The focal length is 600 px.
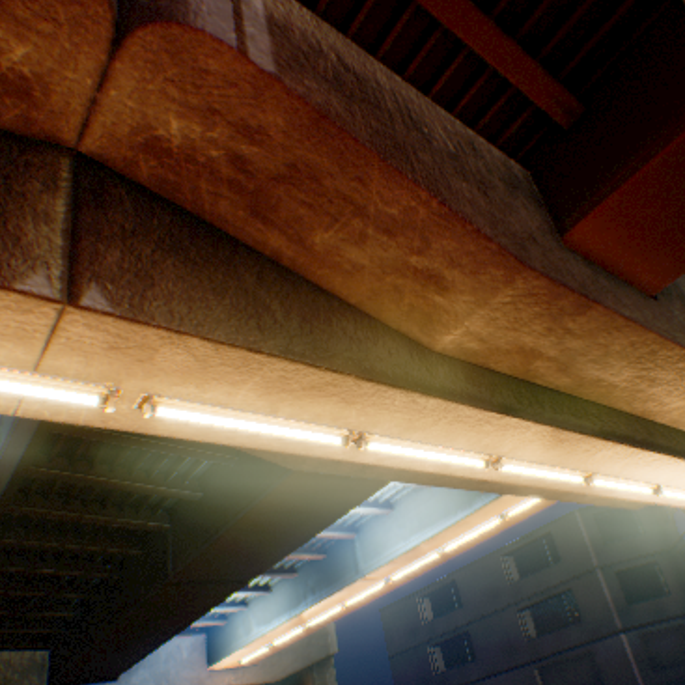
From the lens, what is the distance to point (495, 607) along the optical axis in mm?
30675

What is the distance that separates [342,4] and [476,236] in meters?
2.74

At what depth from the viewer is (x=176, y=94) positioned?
4.86 metres

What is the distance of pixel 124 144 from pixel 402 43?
10.4ft

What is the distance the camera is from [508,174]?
6837mm

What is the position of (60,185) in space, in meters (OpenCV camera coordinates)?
(-2.03, -1.11, 4.93)

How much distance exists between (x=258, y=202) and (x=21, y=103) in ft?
5.64

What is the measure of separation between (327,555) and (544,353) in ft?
43.7

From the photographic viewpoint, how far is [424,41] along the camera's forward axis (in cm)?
655

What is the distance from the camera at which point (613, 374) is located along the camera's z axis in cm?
759

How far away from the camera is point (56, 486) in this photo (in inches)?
510

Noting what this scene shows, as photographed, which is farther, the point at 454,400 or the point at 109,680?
the point at 109,680

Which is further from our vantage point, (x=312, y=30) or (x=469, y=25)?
(x=469, y=25)

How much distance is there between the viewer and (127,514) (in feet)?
46.1

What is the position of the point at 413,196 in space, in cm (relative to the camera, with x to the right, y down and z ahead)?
(64, -121, 524)

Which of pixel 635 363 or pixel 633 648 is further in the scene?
pixel 633 648

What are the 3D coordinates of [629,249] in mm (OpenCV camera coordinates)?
(3459, -1104, 6932)

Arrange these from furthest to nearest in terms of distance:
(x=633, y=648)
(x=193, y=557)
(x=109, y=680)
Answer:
1. (x=633, y=648)
2. (x=109, y=680)
3. (x=193, y=557)

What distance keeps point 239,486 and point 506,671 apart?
24.9 m

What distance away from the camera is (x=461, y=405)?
631 cm

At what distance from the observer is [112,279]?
4657mm

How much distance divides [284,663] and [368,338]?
23.2m

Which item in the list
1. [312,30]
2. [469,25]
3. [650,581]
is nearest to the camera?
[312,30]
